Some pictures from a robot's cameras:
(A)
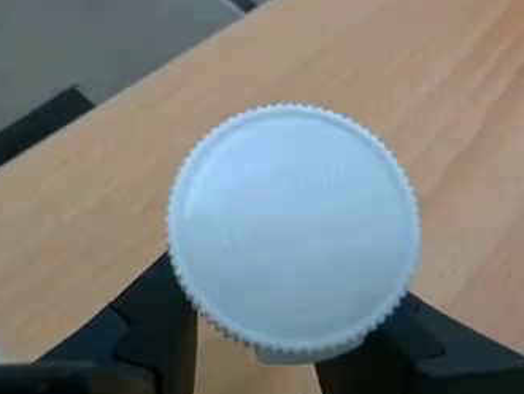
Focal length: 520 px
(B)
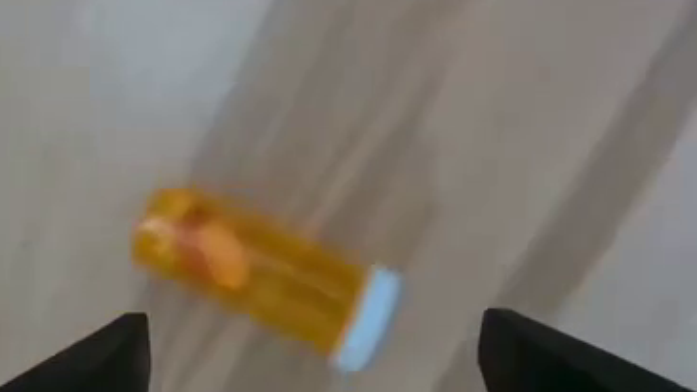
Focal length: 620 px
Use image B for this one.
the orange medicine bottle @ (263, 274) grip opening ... 2.5 cm
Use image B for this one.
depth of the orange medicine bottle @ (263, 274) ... 15.4 cm
